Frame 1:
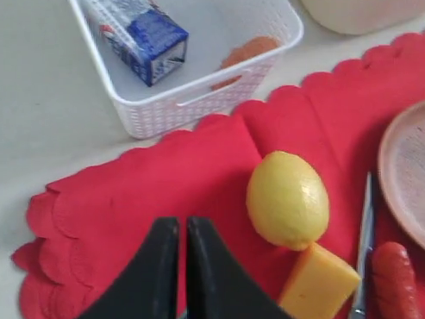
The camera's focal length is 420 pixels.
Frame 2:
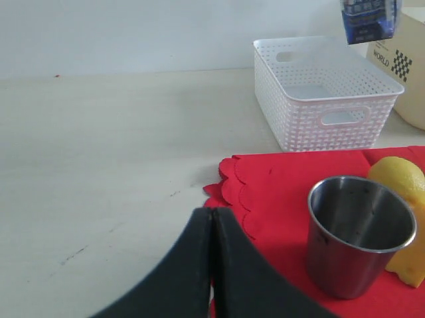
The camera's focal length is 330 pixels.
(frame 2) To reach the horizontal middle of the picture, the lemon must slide left.
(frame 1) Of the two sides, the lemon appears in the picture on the right.
